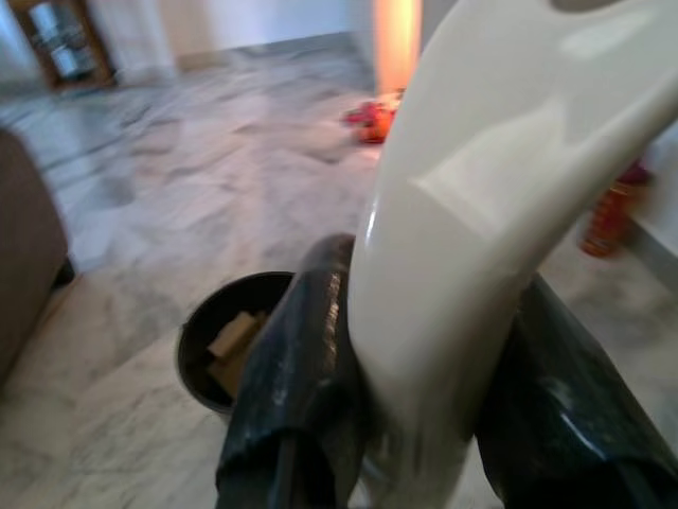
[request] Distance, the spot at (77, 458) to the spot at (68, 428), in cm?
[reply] around 7.7 centimetres
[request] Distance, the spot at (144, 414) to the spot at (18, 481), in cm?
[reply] around 25.1 centimetres
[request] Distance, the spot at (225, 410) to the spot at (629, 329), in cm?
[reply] around 86.8 centimetres
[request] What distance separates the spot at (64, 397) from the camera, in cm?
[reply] around 98.4 centimetres
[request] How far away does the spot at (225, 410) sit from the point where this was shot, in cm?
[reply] around 67.0 centimetres
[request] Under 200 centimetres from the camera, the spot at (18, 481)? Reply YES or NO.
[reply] YES
